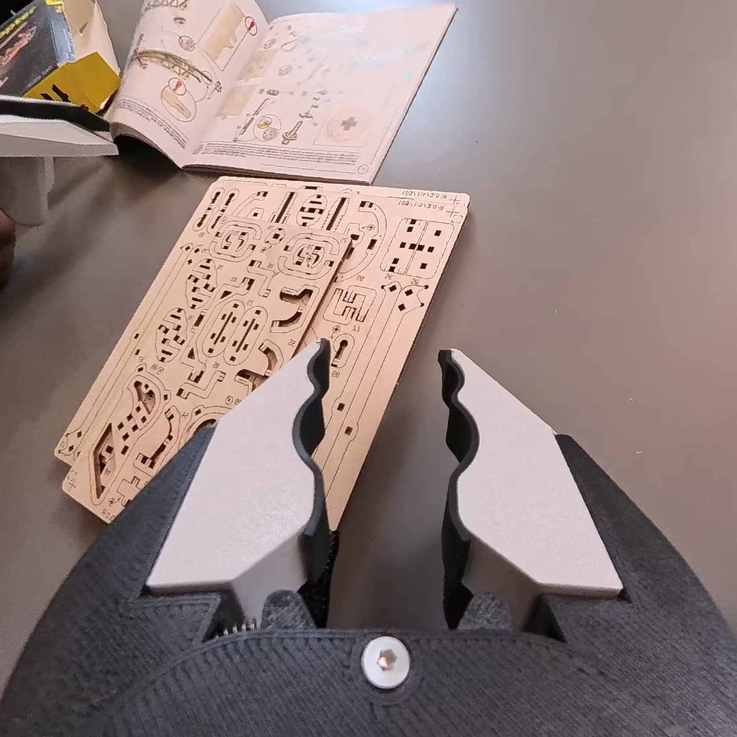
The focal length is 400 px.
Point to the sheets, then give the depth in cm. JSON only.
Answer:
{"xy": [272, 323], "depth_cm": 19.4}

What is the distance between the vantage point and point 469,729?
43 millimetres

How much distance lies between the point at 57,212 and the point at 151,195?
0.312 feet

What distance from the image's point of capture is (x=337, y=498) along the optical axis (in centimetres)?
15.3

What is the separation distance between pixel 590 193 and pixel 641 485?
0.13 metres

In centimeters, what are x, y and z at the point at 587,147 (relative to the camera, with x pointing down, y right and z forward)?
(-10.2, 10.3, 18.6)

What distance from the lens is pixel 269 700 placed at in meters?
0.05

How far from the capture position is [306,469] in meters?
0.08

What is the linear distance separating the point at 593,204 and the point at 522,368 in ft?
0.27

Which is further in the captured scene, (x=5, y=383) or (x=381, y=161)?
(x=5, y=383)

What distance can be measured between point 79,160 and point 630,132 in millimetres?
397

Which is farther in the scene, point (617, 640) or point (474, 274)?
point (474, 274)

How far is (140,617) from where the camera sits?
0.06m

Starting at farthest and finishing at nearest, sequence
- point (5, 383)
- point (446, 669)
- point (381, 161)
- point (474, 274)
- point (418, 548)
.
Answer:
point (5, 383) > point (381, 161) > point (474, 274) > point (418, 548) > point (446, 669)

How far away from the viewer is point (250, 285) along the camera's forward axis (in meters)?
0.21

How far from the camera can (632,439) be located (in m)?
0.13

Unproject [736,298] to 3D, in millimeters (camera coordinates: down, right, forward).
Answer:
(-25, 134, 139)

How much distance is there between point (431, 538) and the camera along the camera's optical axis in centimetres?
14.4
